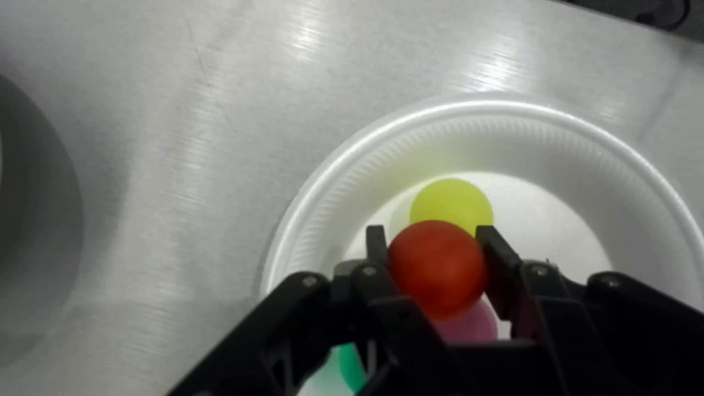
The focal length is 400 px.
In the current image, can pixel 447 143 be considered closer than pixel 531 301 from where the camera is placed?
No

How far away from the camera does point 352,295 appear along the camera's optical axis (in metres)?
0.121

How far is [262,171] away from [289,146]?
20 mm

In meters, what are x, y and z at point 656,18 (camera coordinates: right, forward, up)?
(0.165, 0.220, 0.099)

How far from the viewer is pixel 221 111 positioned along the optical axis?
0.720ft

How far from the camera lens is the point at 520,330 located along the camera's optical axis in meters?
0.119

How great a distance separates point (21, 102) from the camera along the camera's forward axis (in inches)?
8.62

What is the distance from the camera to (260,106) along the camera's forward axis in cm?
21.9

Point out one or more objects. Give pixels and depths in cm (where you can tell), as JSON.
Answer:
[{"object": "purple ball", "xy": [467, 324]}, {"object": "yellow ball", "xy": [451, 200], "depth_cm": 21.0}, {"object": "bowl", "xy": [343, 198], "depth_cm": 20.2}, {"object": "red ball", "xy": [437, 269], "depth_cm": 14.4}]

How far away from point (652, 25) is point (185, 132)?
0.857 feet

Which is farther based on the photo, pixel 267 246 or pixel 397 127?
pixel 267 246

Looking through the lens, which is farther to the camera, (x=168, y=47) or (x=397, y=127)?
(x=168, y=47)

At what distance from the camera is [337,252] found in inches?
8.31

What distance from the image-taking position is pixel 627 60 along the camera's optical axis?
0.719 ft

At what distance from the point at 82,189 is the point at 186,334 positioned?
97 mm

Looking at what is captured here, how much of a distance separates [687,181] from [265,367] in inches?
9.57

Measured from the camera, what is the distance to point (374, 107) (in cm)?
21.9

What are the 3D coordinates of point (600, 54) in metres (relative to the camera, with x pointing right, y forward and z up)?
(0.134, 0.219, 0.079)
